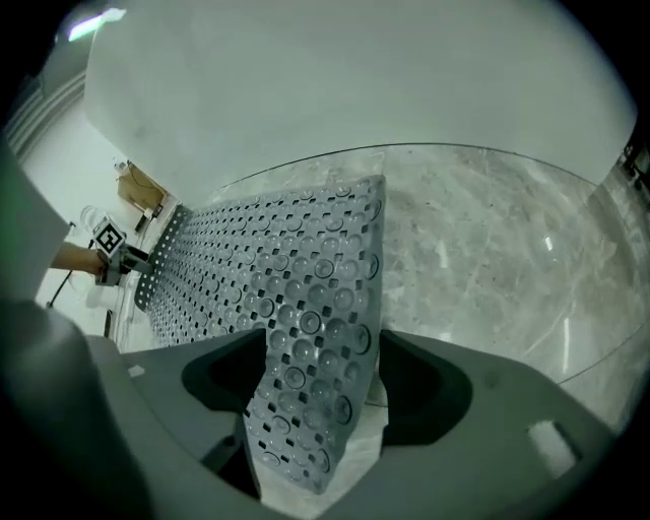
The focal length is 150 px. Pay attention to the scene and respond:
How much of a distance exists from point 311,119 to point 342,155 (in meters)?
0.081

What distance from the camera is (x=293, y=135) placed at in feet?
0.748

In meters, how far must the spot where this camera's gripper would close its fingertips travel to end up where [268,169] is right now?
0.337

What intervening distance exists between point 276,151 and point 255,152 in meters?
0.050

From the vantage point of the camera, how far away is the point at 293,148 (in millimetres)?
252

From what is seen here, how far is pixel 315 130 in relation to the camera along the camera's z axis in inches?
8.45

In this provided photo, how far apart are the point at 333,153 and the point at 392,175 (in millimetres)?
126

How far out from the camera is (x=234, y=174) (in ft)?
1.064

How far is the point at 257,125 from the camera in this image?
0.696 ft

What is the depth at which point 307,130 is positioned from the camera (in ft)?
0.709

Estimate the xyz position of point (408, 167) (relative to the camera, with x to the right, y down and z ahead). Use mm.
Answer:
(124, -130, 184)

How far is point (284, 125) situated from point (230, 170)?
0.192m

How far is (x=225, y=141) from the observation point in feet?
0.797

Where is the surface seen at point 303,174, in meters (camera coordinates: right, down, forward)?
(-0.035, -0.151, 0.256)

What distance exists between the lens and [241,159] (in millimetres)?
286

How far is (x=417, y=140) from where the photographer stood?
0.189 metres

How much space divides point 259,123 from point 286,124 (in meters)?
0.052

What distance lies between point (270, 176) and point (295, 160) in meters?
0.062

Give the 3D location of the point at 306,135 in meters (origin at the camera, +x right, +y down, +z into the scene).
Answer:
(-0.028, -0.213, 0.225)

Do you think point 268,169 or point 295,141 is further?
point 268,169

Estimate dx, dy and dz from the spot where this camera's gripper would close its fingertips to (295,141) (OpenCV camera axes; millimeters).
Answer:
(-43, -265, 132)
